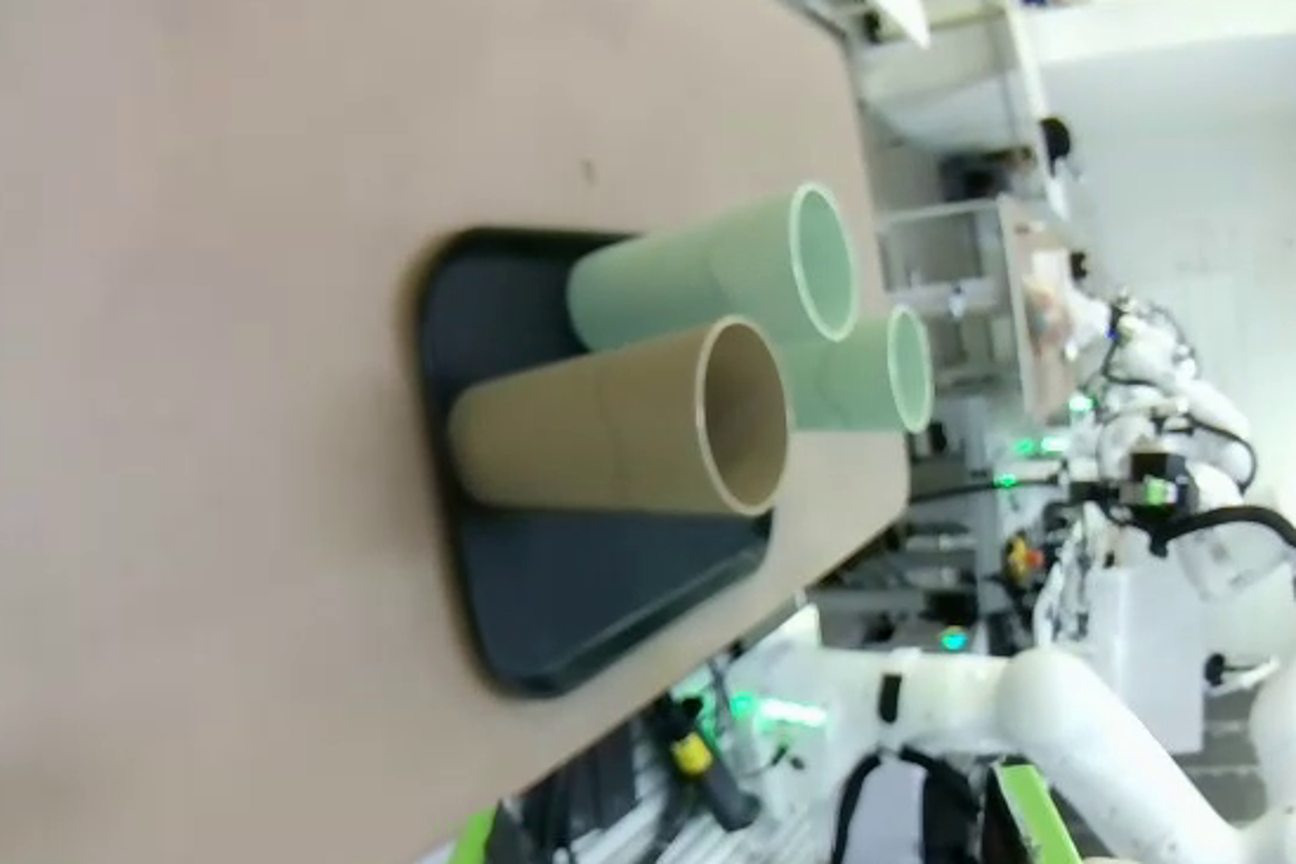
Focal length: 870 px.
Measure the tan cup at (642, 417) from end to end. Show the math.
Physical span: about 16.7 cm
Opposite edges: (452, 417), (787, 417)
Span in pixels = 787 - 452 = 335 px
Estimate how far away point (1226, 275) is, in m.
4.056
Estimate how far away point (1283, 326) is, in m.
3.907
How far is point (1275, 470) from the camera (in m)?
4.051
